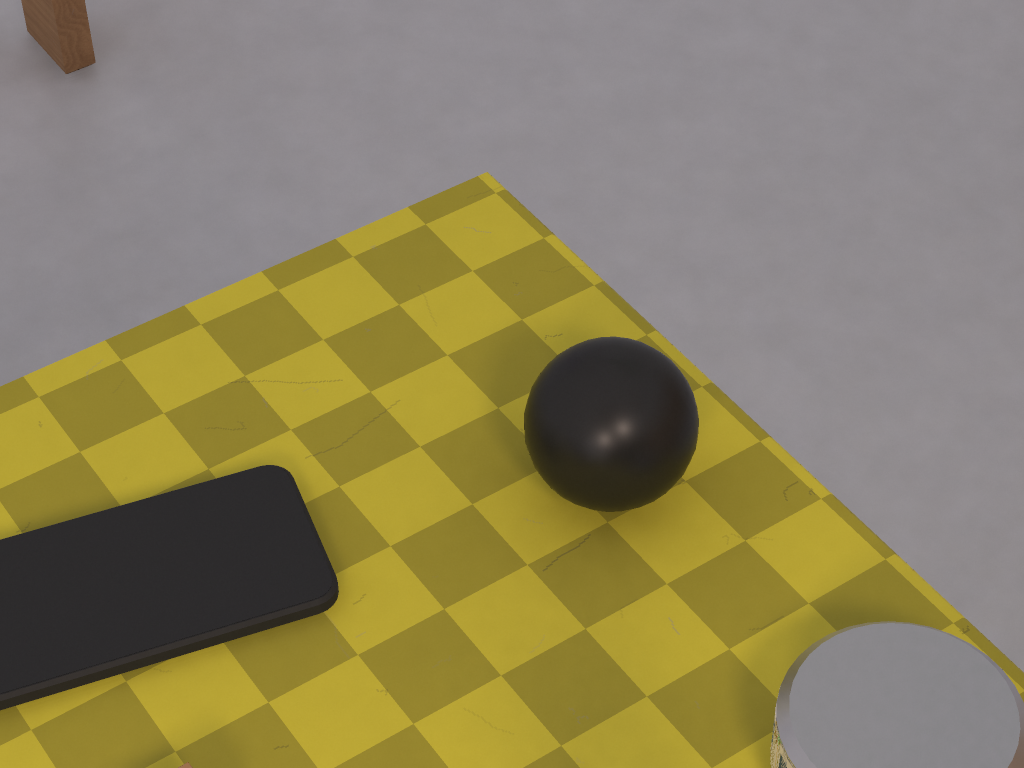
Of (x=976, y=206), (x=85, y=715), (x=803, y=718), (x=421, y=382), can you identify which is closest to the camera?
(x=803, y=718)

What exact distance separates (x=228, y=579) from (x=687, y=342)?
125.3cm

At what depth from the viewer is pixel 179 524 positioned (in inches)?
32.78

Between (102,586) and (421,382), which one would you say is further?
(421,382)

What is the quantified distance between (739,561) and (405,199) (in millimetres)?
1391

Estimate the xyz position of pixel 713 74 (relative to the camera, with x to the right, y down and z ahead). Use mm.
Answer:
(214, -329, 2323)

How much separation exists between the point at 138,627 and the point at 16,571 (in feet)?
0.183

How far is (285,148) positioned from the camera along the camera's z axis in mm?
2242

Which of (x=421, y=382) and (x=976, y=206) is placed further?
(x=976, y=206)

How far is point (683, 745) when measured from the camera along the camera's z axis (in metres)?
0.768

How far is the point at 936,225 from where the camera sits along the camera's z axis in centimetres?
214.7

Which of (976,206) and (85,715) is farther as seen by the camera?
(976,206)

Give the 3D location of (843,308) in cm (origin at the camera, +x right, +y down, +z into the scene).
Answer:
(31.3, -7.1, 206.3)

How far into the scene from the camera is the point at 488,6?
241.5cm

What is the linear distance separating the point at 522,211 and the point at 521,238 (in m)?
0.018

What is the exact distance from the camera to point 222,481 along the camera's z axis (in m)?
0.848

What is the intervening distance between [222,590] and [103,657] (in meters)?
0.051

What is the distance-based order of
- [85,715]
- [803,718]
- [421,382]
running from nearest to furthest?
[803,718]
[85,715]
[421,382]

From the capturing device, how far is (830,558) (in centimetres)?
82.8

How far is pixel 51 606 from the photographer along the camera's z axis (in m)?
0.805

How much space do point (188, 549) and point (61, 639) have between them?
6.0 cm

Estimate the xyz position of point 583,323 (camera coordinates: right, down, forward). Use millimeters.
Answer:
(30, -26, 922)

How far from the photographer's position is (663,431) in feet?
2.641
